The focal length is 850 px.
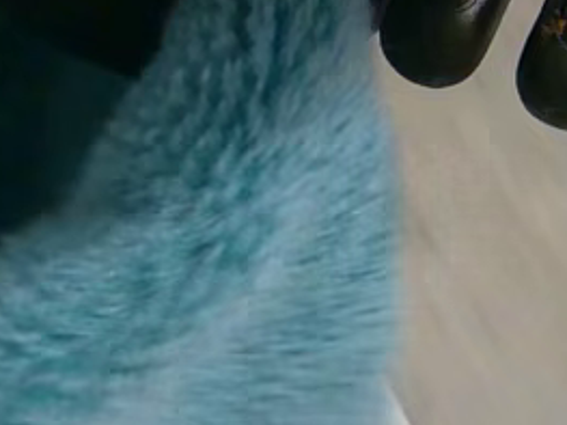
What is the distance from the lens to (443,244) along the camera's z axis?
607 mm

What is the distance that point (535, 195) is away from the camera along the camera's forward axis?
58.0cm

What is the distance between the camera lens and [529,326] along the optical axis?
1.942 ft

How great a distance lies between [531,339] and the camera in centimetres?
59.2

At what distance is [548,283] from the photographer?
1.915 ft

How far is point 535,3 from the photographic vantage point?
56.3 centimetres

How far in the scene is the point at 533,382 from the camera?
0.595m
